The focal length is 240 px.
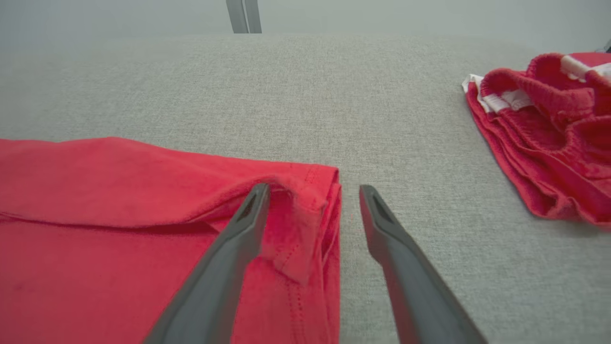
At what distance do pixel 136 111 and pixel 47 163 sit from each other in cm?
8.4

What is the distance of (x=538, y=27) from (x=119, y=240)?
0.943m

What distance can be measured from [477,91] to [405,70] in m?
0.076

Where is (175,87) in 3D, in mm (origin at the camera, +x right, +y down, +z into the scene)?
(-136, -88, 245)

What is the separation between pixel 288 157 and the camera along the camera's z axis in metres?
0.184

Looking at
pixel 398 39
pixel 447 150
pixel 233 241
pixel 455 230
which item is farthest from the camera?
pixel 398 39

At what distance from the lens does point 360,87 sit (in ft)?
0.781

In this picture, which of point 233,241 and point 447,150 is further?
point 447,150

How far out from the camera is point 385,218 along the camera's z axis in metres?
0.090

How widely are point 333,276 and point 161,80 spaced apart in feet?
0.871

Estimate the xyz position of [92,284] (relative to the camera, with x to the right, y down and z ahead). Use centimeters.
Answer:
(-12.0, 6.4, 12.7)

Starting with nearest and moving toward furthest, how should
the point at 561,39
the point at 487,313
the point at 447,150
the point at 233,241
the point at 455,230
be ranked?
1. the point at 233,241
2. the point at 487,313
3. the point at 455,230
4. the point at 447,150
5. the point at 561,39

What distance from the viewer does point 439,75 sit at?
0.257 meters

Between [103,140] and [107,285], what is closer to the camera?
[107,285]

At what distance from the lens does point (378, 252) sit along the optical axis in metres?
0.082

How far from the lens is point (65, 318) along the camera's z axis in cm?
11.7

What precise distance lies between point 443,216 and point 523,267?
5.2 cm

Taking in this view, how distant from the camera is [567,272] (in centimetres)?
13.3

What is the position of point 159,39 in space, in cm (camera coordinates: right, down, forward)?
(-21.5, -19.2, 33.8)

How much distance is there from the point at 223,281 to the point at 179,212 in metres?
0.090

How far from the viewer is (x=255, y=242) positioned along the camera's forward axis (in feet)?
0.273

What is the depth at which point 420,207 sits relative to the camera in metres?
0.159
